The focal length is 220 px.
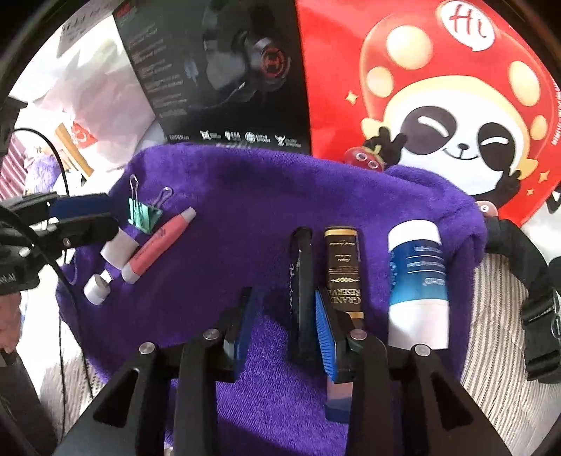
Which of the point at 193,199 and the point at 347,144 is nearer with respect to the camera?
the point at 347,144

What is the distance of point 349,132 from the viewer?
137mm

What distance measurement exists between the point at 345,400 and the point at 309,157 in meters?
0.156

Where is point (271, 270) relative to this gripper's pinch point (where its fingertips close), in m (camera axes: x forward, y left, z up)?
(0.014, 0.010, 0.015)

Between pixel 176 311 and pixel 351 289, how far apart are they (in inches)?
4.81

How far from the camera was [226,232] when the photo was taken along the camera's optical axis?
0.539 ft

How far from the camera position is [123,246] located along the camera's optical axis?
5.95 inches

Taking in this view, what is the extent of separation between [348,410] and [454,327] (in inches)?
2.84

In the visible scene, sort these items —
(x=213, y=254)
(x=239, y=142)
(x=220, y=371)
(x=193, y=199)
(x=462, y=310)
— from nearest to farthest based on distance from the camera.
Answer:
1. (x=220, y=371)
2. (x=462, y=310)
3. (x=213, y=254)
4. (x=193, y=199)
5. (x=239, y=142)

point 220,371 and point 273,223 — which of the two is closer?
point 220,371

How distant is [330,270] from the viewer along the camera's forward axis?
0.417ft

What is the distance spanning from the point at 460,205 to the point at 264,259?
0.141 meters

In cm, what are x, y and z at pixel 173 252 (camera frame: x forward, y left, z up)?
(16.2, 9.2, -1.2)

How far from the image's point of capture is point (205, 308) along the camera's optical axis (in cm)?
13.6

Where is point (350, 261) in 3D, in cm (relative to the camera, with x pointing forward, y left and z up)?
(13.0, -4.1, -1.4)

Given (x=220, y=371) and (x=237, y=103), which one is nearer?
(x=220, y=371)

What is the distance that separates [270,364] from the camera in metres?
0.114

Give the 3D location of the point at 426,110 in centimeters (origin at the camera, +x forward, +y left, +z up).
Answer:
(9.4, -8.7, 7.9)

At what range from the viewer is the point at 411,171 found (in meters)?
0.127

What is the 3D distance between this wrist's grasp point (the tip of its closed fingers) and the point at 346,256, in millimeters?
45

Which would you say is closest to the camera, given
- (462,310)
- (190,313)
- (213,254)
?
(462,310)

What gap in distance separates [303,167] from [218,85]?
0.385ft

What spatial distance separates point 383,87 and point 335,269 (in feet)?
0.388

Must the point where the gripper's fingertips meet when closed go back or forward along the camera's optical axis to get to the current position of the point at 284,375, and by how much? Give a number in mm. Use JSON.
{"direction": "back", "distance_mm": 20}

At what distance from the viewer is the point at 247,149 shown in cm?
16.2

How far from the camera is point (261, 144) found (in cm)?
20.7

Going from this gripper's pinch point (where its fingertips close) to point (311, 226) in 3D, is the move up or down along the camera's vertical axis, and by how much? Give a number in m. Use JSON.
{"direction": "up", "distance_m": 0.045}
